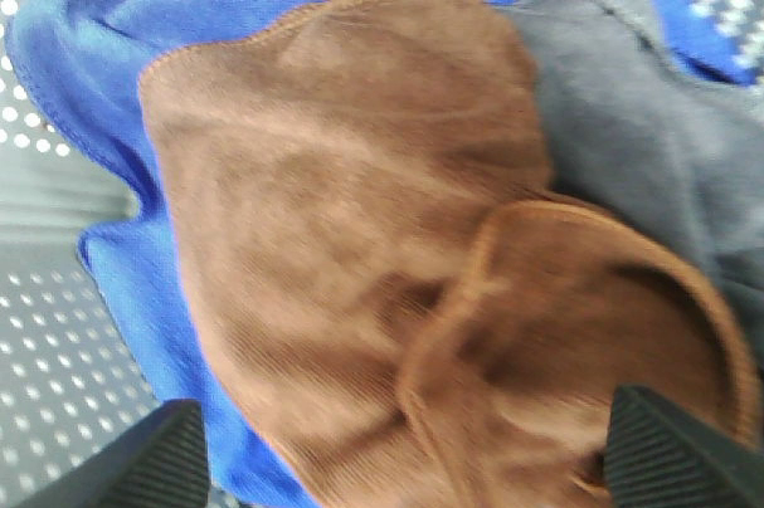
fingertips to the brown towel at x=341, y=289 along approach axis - 9 cm
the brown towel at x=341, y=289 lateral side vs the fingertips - left
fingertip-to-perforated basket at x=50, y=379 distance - 18 cm
